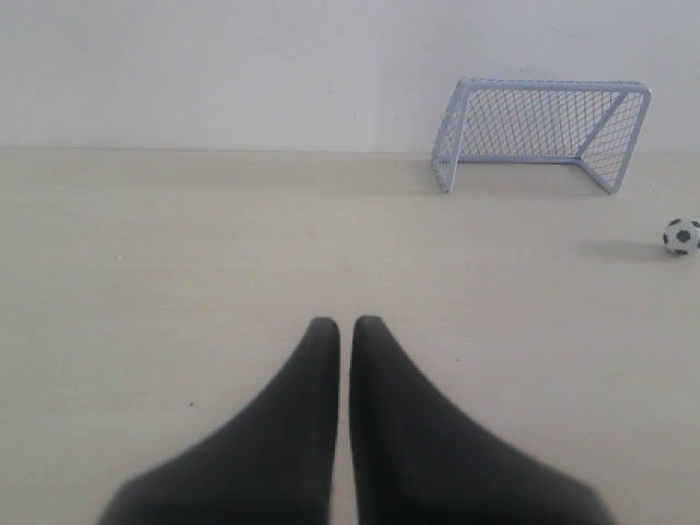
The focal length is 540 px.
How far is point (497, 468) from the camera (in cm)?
6.4
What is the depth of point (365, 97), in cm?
67.9
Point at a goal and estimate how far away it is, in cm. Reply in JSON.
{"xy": [541, 130], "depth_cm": 69.3}
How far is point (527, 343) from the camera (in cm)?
40.4
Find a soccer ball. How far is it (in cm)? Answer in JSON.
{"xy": [680, 237], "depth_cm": 50.6}
